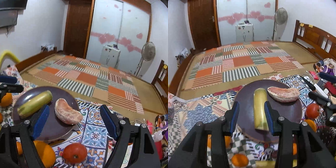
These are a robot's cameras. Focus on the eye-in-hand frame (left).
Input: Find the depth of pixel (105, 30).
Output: about 5 ft
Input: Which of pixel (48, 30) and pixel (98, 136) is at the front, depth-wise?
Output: pixel (98, 136)
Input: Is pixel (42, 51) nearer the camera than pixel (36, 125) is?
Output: no
